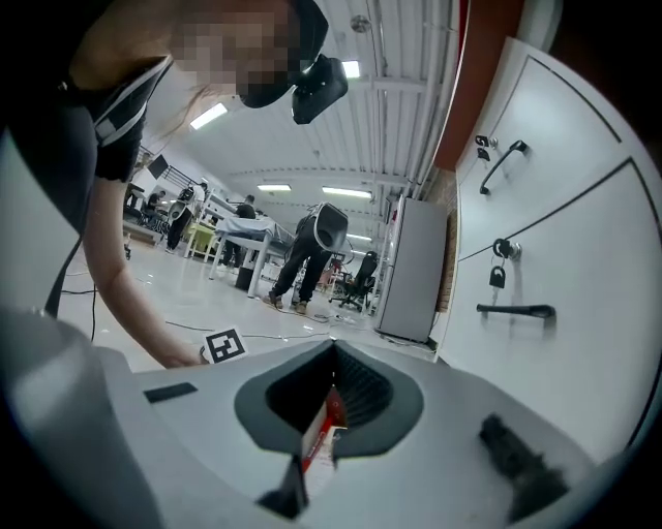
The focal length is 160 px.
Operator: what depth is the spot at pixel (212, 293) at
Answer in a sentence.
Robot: From the viewpoint of this photo, the spot at pixel (212, 293) is 111.0 centimeters away.
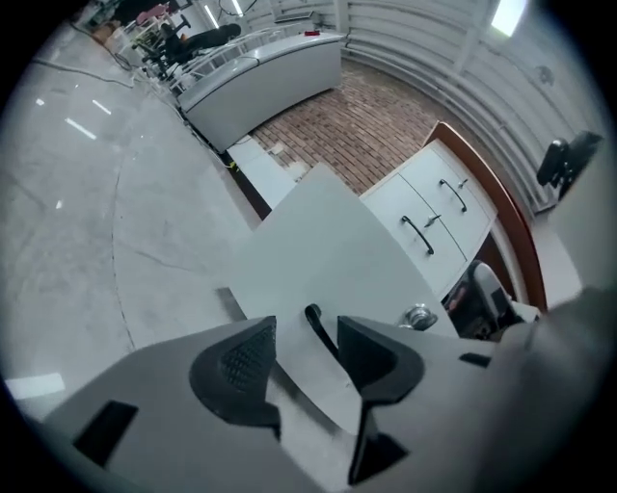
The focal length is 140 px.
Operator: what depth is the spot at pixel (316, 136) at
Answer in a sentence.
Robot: From the viewpoint of this photo, the spot at pixel (316, 136) is 103.7 centimeters away.
